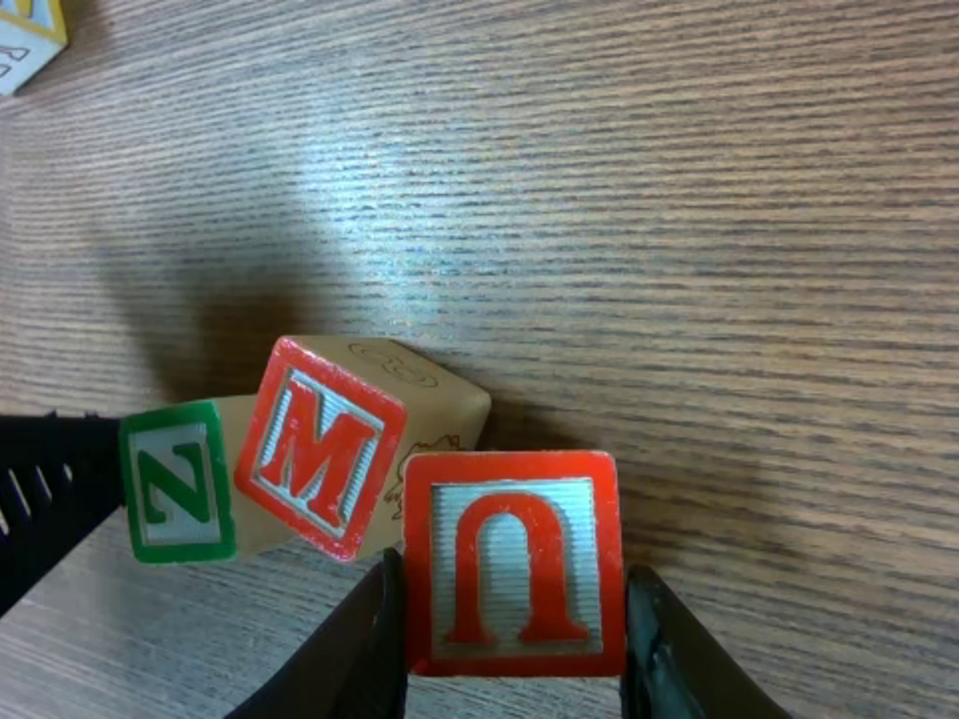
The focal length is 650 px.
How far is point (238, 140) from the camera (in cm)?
15.8
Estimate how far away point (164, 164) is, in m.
0.169
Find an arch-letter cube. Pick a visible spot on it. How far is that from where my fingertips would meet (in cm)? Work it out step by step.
Where the fingertips would meet: at (515, 595), depth ≈ 9.5 cm
Arch-letter cube: at (512, 520), depth ≈ 8.9 cm
Ahead = object depth - fingertip depth = 8.9 - 9.5 = -0.6 cm
Right of the fingertips ≈ 0.0 cm
Down from the fingertips ≈ -1.3 cm
Total distance = √(ahead² + right² + down²) = √((-0.6)² + 0.0² + (-1.3)²) = 1.4 cm
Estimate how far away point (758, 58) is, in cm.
11.0
